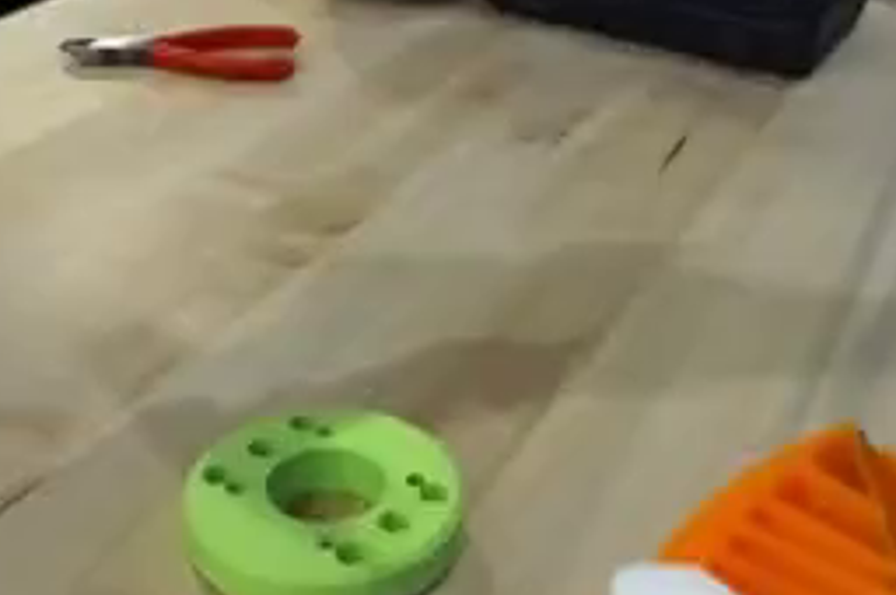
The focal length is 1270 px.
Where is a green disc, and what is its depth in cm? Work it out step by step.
Location: (323, 491)
Edges: (187, 518), (463, 518)
Span in the image = 463 - 187 = 276 px
Real span ≈ 8.5 cm
Depth = focal length · real span / span in the image = 1270 · 8.5 / 276 = 39.1 cm
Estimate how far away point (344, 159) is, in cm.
65.4
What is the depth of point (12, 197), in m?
0.592
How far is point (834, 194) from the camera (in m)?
0.663
